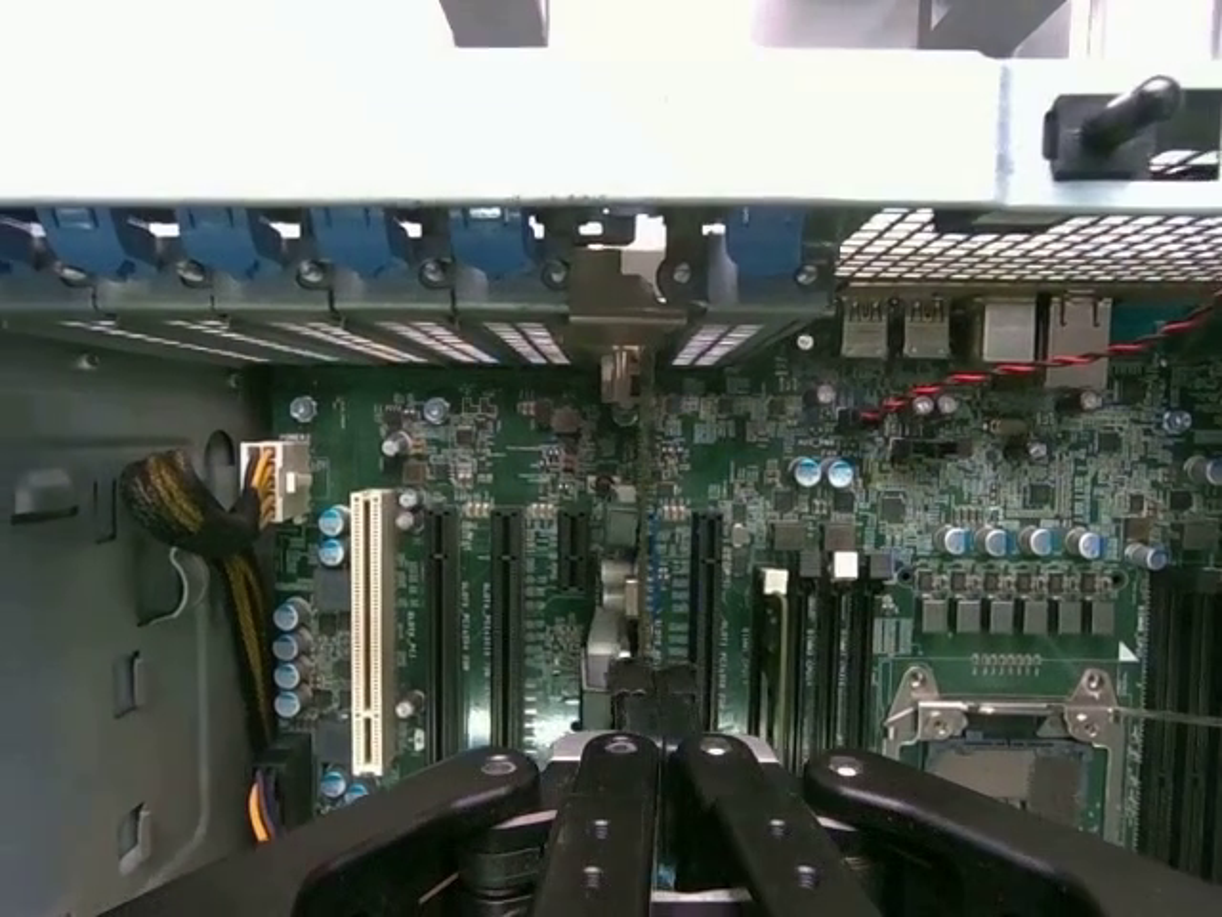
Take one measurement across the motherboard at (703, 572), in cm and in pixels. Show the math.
True size ≈ 27.8 cm
Opposite edges: (278, 551), (1167, 596)
Size in pixels = √((1167 − 278)² + (596 − 551)²) = 890 px
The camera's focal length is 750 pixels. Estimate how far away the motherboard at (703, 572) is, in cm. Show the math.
Depth = focal length × true size / size in pixels = 750 × 27.8 / 890 = 23.4 cm
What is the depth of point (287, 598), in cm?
23.6
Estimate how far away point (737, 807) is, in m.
0.092
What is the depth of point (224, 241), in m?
0.113
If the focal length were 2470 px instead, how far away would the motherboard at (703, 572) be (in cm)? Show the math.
Depth = focal length × true size / size in pixels = 2470 × 27.8 / 890 = 77.2 cm
